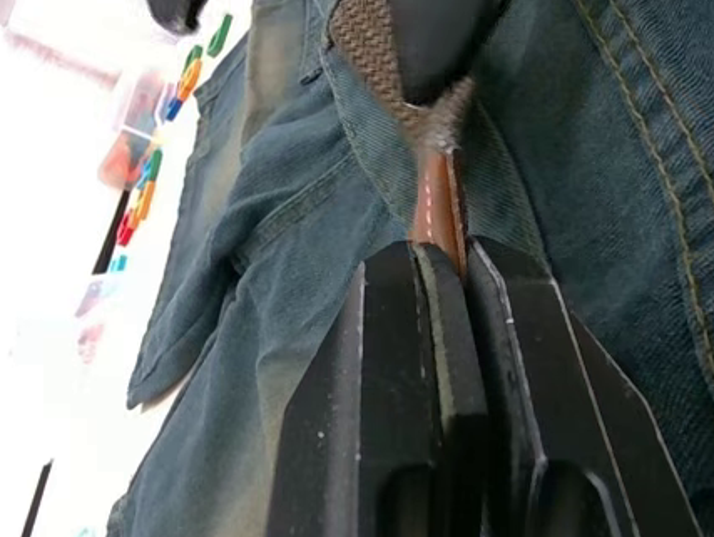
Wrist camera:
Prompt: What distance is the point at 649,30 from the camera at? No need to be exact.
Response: 0.14 meters

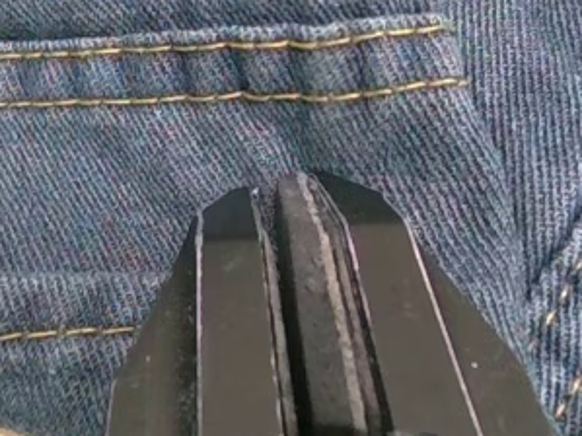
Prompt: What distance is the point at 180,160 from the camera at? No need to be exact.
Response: 0.10 meters

